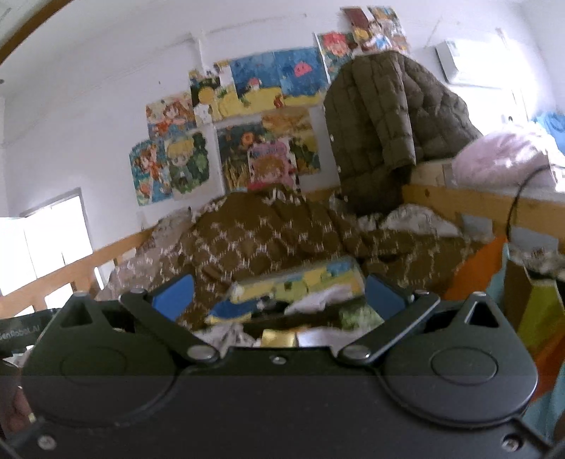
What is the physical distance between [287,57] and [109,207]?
1337 mm

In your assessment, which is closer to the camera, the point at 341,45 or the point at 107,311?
the point at 107,311

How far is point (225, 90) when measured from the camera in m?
1.287

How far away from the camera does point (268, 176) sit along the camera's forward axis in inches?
53.30

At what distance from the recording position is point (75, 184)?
47.97 inches

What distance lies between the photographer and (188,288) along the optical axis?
11.8 cm

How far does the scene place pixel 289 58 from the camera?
1300 mm

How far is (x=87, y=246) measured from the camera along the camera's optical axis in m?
1.257

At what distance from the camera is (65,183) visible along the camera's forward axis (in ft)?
3.958

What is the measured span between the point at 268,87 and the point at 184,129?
51.4cm

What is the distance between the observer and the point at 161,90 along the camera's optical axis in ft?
4.076

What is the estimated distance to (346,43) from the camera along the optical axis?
1318 mm

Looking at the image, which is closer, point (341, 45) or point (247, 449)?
point (247, 449)

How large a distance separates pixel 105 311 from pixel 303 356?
68mm

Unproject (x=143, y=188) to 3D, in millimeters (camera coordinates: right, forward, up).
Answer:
(-798, 1287, 225)

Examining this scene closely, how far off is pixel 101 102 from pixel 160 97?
0.430 meters

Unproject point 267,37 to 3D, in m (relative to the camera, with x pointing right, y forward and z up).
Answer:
(-0.123, 1.270, 1.140)

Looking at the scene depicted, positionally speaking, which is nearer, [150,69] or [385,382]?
[385,382]

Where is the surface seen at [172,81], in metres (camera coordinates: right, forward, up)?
(-0.670, 1.243, 0.856)

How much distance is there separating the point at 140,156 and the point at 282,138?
802 millimetres

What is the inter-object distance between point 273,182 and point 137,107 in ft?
3.050

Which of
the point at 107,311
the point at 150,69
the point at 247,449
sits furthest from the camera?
the point at 150,69

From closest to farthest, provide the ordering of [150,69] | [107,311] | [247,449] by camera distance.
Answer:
[247,449], [107,311], [150,69]
